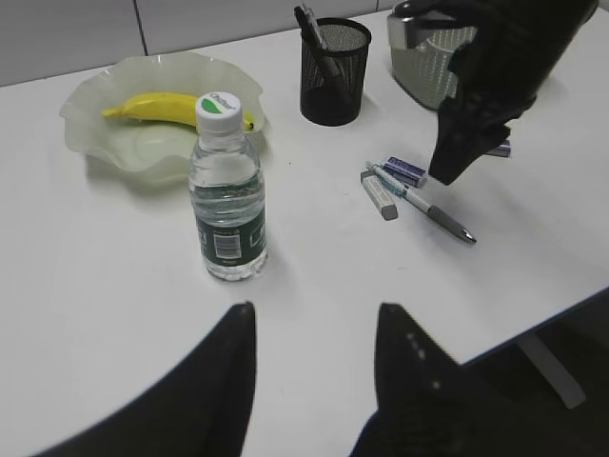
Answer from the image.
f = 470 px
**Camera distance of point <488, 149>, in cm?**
37 centimetres

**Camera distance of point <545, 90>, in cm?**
65 centimetres

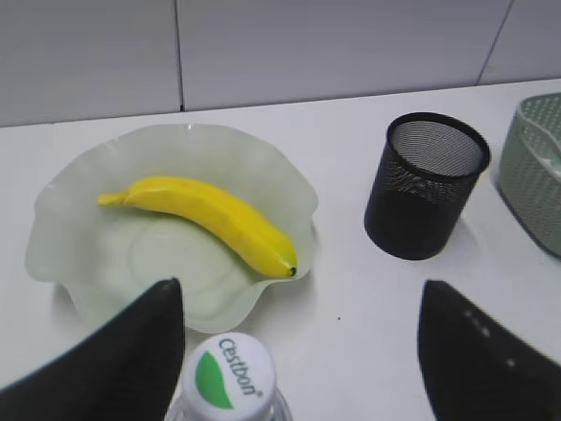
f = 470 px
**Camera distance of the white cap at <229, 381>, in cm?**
15 centimetres

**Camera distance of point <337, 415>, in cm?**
32 centimetres

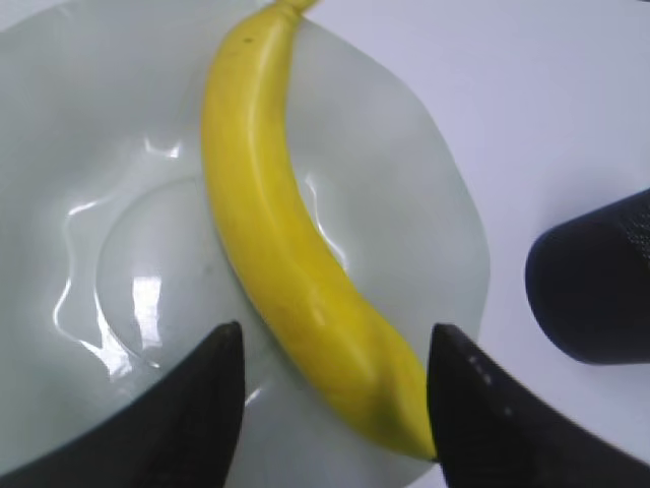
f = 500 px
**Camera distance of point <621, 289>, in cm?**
20 centimetres

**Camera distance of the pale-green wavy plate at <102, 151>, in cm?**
22 centimetres

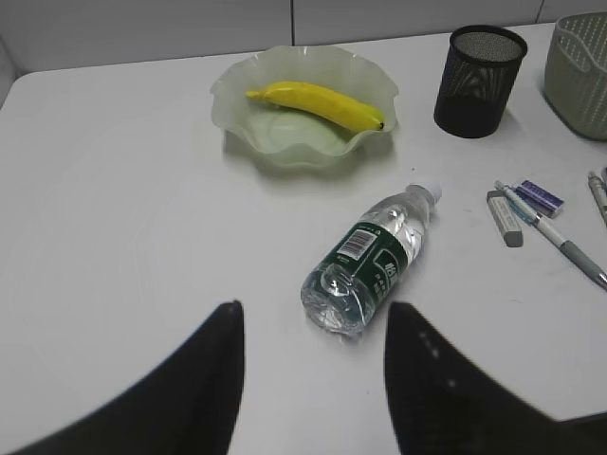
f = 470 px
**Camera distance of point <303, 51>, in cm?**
59 centimetres

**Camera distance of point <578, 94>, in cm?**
52 centimetres

